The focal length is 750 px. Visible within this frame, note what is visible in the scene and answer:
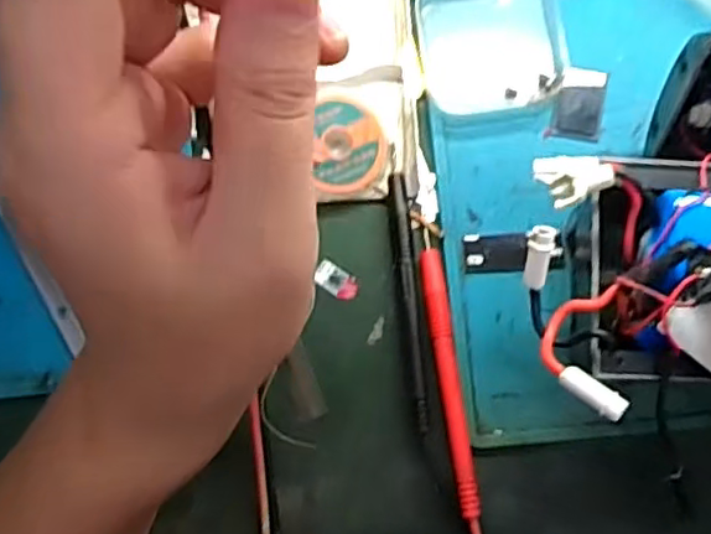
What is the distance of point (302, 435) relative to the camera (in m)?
0.316

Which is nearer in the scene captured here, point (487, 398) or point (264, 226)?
point (264, 226)

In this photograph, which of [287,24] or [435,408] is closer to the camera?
[287,24]

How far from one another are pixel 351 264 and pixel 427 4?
0.124 m

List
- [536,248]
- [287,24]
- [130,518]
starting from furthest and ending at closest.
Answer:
1. [536,248]
2. [130,518]
3. [287,24]

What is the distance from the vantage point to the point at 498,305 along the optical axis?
1.054ft

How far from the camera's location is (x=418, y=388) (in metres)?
0.311

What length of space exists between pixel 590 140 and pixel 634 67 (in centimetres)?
4.2

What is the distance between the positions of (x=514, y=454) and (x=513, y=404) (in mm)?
21

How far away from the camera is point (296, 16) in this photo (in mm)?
156

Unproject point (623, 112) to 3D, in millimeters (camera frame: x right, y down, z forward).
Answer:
(121, -70, 334)

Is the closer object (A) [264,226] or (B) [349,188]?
(A) [264,226]

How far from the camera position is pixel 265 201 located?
0.533 ft

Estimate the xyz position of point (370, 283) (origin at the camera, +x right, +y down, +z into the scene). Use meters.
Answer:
(0.007, 0.007, 0.330)

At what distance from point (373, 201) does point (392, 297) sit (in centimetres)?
4.3

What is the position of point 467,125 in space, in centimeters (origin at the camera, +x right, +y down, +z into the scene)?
(5.0, -6.3, 33.5)

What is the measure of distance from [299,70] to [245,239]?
0.037 meters

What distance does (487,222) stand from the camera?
0.329 m

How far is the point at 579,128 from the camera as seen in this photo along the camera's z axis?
33.1 cm

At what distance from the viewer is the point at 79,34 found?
14.2cm

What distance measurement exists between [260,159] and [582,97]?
0.712 feet

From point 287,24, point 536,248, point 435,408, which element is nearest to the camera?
point 287,24

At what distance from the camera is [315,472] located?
1.037ft
